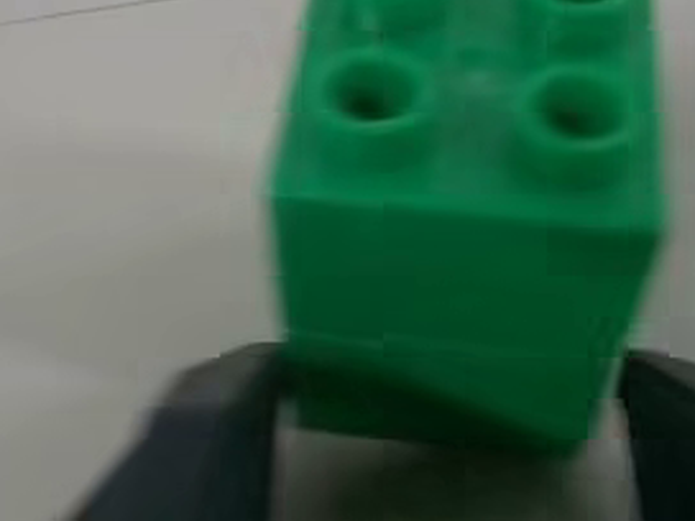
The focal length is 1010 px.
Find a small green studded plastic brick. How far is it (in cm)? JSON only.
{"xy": [466, 190], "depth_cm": 8.0}
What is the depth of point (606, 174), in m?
0.08
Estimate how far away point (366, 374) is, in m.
0.10
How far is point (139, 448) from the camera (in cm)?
7.7
